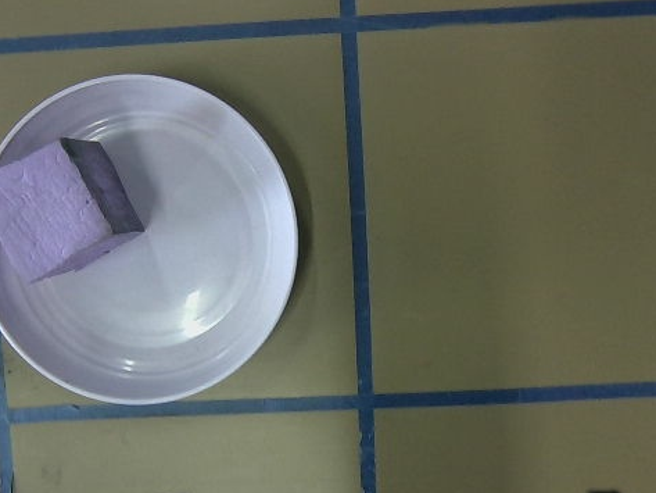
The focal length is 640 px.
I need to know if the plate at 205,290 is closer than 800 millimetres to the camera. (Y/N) Y
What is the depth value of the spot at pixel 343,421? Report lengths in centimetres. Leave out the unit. 40.8
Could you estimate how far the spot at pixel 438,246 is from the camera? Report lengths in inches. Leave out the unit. 15.9
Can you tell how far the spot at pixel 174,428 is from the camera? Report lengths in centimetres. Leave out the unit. 41.4
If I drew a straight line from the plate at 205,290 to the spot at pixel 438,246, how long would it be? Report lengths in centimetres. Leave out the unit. 15.0
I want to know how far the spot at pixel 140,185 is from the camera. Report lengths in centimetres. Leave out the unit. 40.9
